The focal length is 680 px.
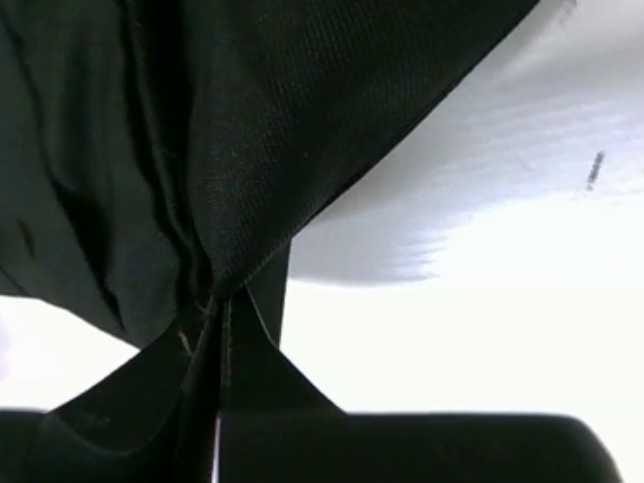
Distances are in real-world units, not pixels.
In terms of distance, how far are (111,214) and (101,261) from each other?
0.077 ft

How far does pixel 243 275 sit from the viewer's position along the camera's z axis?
0.132 m

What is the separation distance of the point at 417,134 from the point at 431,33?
1.75 inches

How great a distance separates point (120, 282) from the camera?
0.763 ft

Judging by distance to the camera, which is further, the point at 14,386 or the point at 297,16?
the point at 14,386

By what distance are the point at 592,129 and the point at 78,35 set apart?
13.9cm

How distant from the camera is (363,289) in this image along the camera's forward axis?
0.695 feet

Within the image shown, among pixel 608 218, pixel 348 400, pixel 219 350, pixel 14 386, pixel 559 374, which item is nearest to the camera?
pixel 219 350

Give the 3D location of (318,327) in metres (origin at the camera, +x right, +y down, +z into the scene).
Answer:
(-0.002, 0.028, 0.229)

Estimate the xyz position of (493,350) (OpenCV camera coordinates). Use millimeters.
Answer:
(48, 30, 200)

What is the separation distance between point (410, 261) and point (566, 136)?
0.188 ft

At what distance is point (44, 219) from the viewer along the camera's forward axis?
0.777ft

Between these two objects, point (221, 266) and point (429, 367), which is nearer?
point (221, 266)

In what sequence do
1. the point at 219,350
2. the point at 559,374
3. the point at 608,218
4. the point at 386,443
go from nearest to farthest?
the point at 386,443, the point at 219,350, the point at 608,218, the point at 559,374

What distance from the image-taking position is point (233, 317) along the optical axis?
0.118m

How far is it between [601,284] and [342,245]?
0.232 feet

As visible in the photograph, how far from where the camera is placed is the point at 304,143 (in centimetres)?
12.9

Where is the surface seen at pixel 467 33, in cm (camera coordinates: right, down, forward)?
(2.9, -4.2, 13.8)

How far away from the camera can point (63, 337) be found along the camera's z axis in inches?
12.45

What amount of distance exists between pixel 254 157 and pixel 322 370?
12.9cm

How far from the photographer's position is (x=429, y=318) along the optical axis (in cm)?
20.6

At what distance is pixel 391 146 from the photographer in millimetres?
148

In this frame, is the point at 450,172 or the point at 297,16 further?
the point at 450,172
